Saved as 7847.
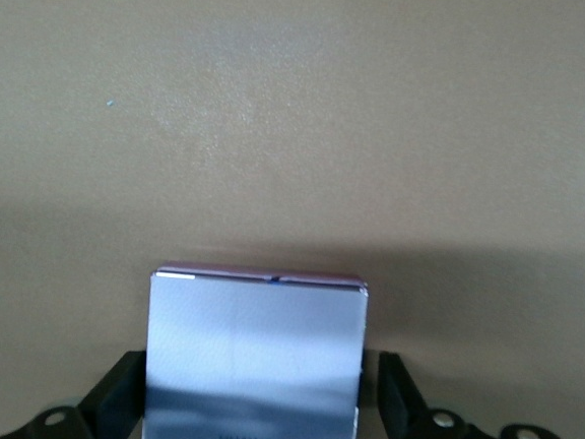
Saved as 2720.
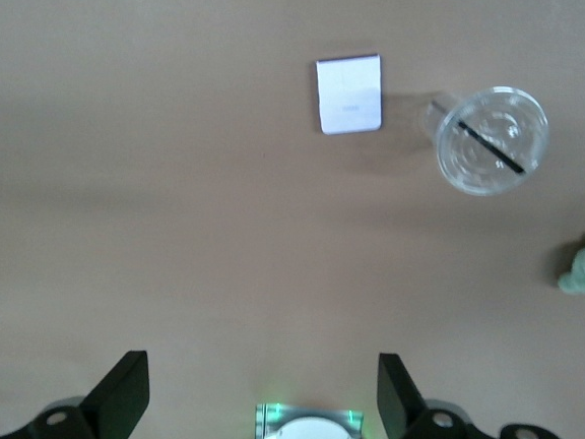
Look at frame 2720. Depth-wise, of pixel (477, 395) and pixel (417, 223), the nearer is pixel (417, 223).
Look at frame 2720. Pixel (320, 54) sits 0.468 m from the camera.
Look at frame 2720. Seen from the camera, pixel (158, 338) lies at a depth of 0.668 m.
